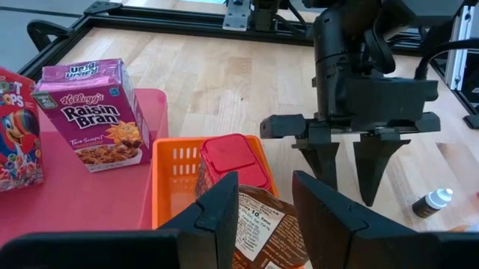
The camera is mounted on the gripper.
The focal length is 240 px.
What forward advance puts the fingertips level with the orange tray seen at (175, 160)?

Roughly 14.8 centimetres ahead of the tips.

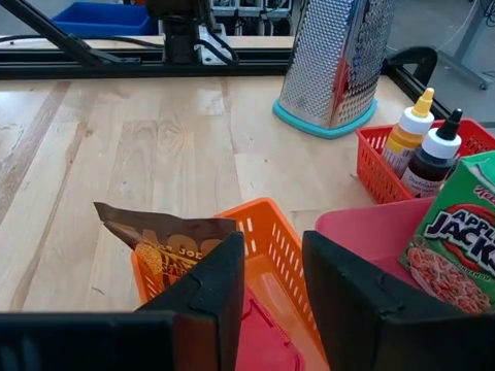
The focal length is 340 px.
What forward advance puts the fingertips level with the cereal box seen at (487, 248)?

Roughly 10.0 centimetres ahead of the tips.

